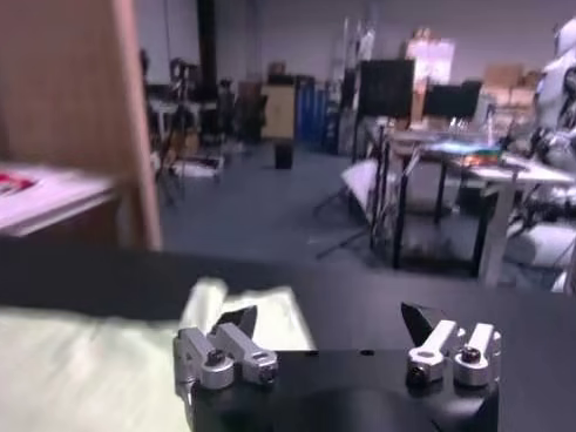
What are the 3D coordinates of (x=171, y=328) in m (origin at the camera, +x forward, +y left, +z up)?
(0.478, 0.141, -0.137)

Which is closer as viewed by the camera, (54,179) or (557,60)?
(54,179)

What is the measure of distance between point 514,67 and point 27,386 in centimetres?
719.5

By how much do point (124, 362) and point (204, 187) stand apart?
156.75 inches

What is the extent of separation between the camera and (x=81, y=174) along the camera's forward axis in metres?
1.244

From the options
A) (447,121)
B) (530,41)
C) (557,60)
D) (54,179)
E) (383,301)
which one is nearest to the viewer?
(383,301)

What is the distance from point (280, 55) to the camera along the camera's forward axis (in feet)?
25.253

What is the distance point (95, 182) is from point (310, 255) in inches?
64.82

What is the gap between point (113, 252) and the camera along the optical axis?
26.80 inches

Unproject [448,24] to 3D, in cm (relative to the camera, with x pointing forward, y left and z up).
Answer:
(668.4, -284.4, 338.8)

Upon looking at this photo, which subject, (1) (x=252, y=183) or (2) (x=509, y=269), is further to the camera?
(1) (x=252, y=183)

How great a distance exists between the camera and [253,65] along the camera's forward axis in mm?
7912

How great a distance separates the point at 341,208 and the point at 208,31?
576.9cm

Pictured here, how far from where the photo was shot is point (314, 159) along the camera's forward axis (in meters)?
6.002

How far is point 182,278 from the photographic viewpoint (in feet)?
1.952

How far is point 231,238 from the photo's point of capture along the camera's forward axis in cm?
289.7

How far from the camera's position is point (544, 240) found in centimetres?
225.1

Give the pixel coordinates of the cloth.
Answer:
(63, 365)
